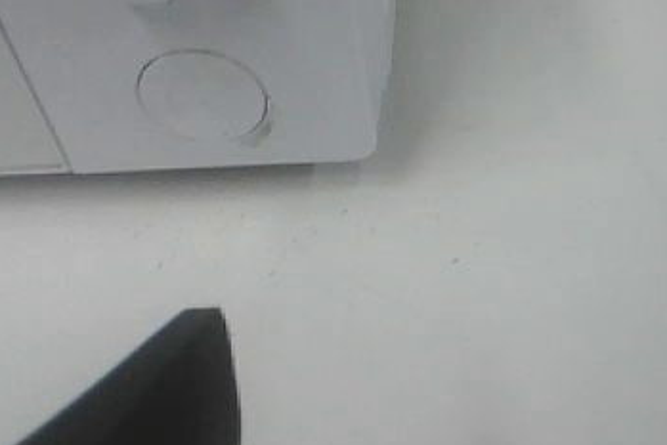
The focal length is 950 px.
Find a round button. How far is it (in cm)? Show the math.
Location: (205, 94)
Opposite edges: (136, 96), (268, 96)
Apparent size = 268 - 136 = 132 px
Physical size ≈ 3.7 cm
Distance = focal length × physical size / apparent size = 950 × 3.7 / 132 = 26.6 cm
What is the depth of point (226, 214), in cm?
29.5
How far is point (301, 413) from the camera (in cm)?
24.3
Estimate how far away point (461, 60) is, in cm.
35.5
